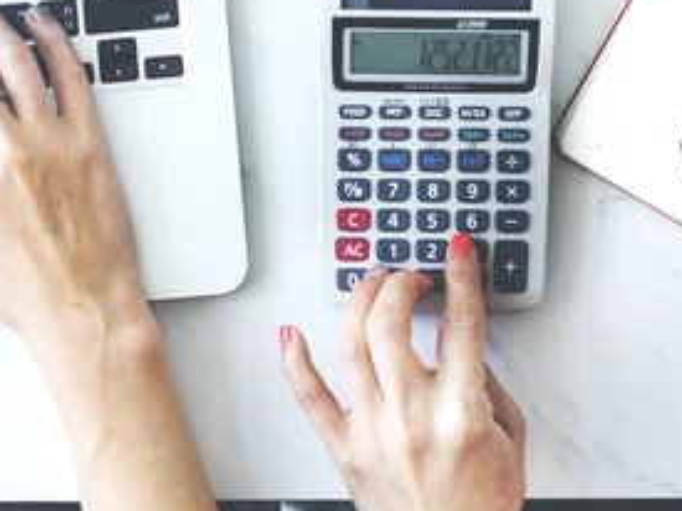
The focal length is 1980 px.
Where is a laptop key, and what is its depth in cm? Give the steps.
Location: (132, 13)
Opposite edges: (85, 18), (177, 8)
Size in the image = √((177 − 85)² + (18 − 8)²) = 93 px
Actual size ≈ 3.8 cm
Depth = focal length × actual size / size in the image = 1980 × 3.8 / 93 = 80.9 cm
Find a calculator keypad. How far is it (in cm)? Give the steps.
Location: (435, 189)
Opposite edges: (338, 187), (531, 194)
Size in the image = √((531 − 338)² + (194 − 187)²) = 193 px
Actual size ≈ 8.0 cm
Depth = focal length × actual size / size in the image = 1980 × 8.0 / 193 = 82.1 cm
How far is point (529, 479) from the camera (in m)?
0.841
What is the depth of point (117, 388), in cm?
82.6
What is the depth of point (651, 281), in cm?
83.9
